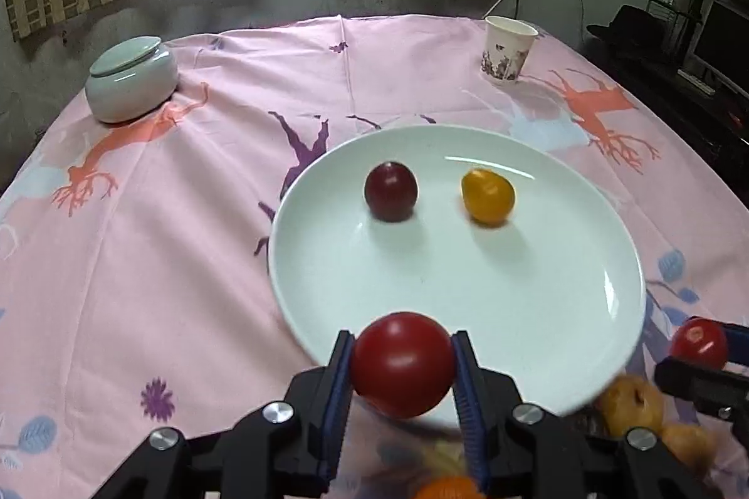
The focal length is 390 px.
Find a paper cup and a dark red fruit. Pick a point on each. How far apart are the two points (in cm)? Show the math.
Paper cup: at (511, 38), depth: about 42.6 cm
Dark red fruit: at (392, 188), depth: about 26.9 cm
Offset across the image: about 26.4 cm
Depth offset = 42.6 - 26.9 = 15.7 cm
Straight-line distance = sqrt(offset across the image^2 + depth offset^2) = sqrt(26.4^2 + 15.7^2) = 30.7 cm
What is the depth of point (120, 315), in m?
0.218
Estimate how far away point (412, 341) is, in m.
0.106
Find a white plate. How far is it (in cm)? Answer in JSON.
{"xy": [545, 293], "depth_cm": 25.3}
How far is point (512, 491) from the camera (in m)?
0.067
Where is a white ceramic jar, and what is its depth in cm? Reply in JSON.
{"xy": [135, 74], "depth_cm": 36.1}
